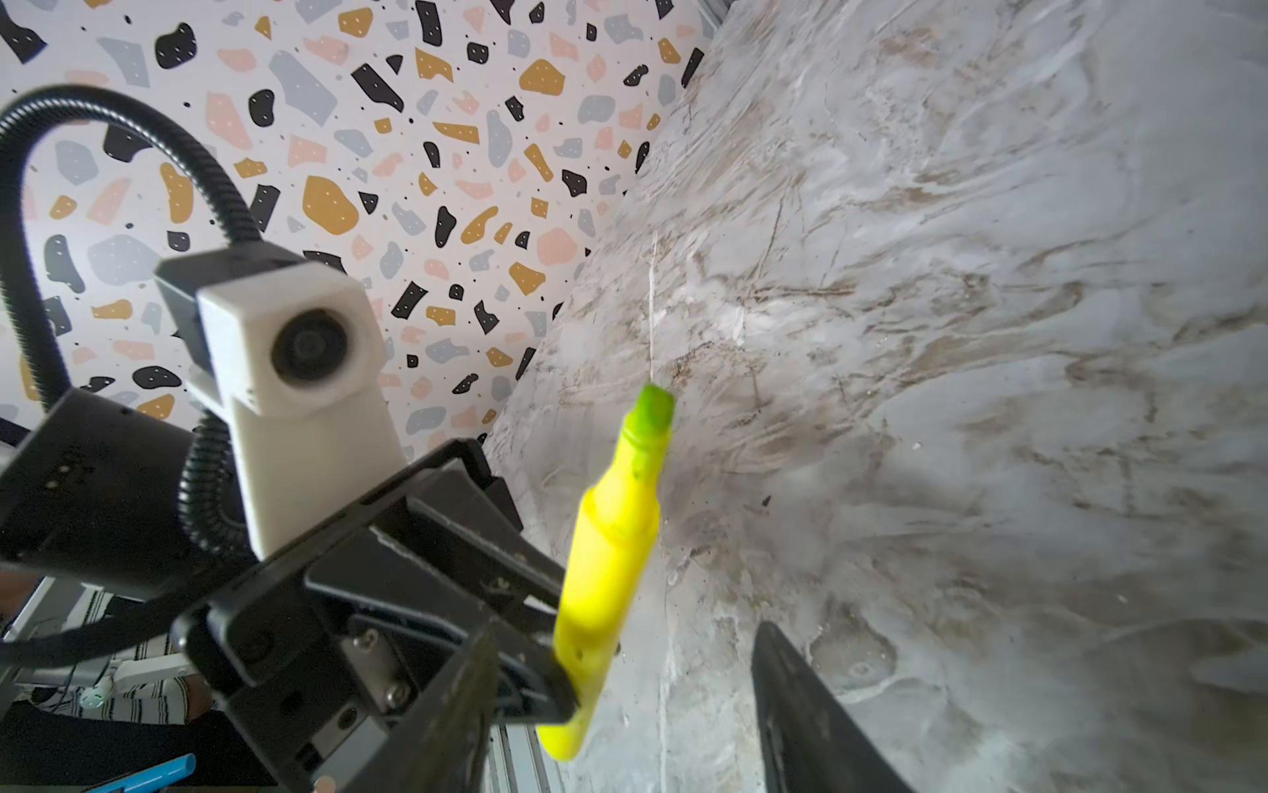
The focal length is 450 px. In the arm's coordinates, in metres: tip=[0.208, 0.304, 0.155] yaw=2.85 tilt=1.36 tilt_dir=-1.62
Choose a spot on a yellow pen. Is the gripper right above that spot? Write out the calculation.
Yellow pen: pixel (618, 516)
Where the gripper would land: (619, 646)
Gap right in the image ≈ 0.024 m
Gap up in the image ≈ 0.009 m
Image right, in the arm's axes = (cos(yaw), sin(yaw)) = (cos(2.85), sin(2.85)) = (-0.958, 0.287)
Image up, in the arm's axes = (-sin(yaw), cos(yaw)) = (-0.287, -0.958)
Move = gap right * image right + gap up * image up = 0.024 * (-0.958, 0.287) + 0.009 * (-0.287, -0.958) = (-0.026, -0.002) m
Goal = tip + move = (0.208, 0.304) + (-0.026, -0.002) = (0.182, 0.302) m
Distance to move = sqrt((-0.026)^2 + (-0.002)^2) = 0.026 m
Lined up (within 0.02 m)? 0.026 >= 0.02, so no
